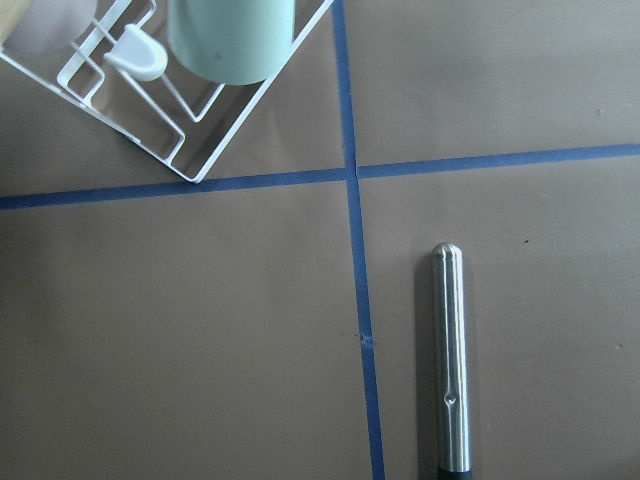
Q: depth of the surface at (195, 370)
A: 36cm
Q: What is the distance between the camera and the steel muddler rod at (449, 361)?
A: 35cm
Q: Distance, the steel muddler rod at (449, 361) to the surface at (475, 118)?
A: 19cm
